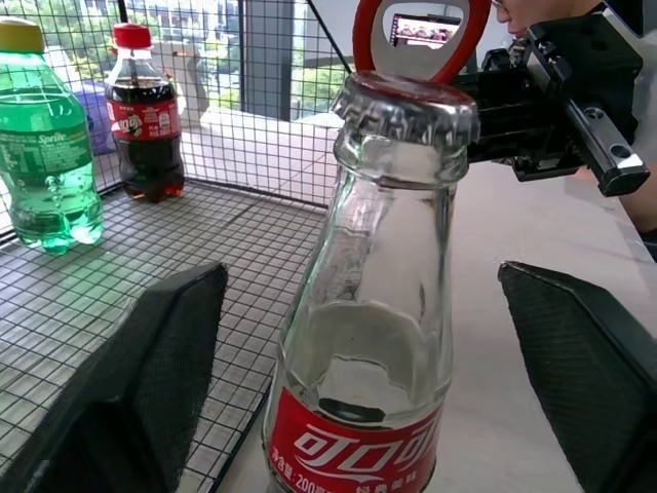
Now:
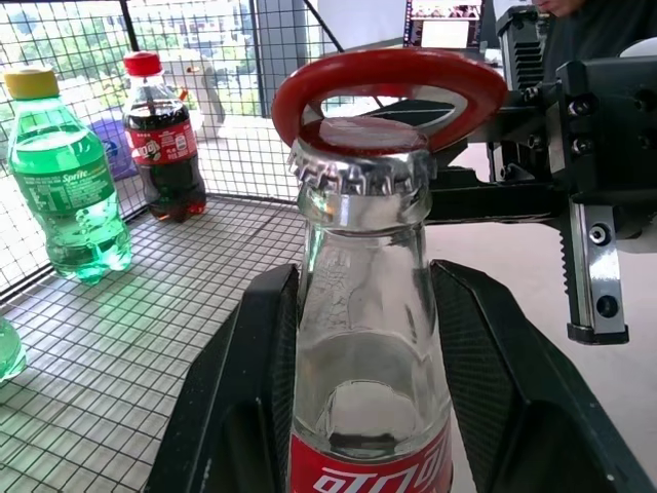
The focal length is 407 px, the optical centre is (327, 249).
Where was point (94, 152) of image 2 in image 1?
[75, 117]
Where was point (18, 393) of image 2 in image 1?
out of view
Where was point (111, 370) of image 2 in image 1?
[73, 341]
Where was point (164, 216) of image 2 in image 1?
[139, 195]
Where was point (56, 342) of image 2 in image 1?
[15, 309]
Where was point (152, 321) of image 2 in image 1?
[121, 296]
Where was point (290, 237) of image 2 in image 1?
[267, 227]
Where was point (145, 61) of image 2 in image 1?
[134, 32]
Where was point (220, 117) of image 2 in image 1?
[203, 105]
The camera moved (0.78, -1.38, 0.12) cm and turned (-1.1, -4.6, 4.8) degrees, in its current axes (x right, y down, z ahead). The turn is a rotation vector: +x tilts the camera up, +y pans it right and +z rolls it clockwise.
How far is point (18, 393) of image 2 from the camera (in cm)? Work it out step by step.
Match in image 1: out of view, so can't triangulate
Depth ≈ 24.0 cm
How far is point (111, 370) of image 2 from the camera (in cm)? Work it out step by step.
Match in image 1: (73, 341)
Lens distortion: small
Without the rotation = (73, 341) rotated by (1.1, 4.6, -4.8) degrees = (125, 348)
Shift in y = 348 - 370 = -22 px
Pixels from centre = 348 - 249 = 99 px
Depth = (focal length × move down - pixels from centre × move ahead) / shift = (407 × (-1.38) - 99 × 0.12) / (-22) = (-561.66 - 11.88) / (-22) = -573.54 / (-22) = 26.1 cm
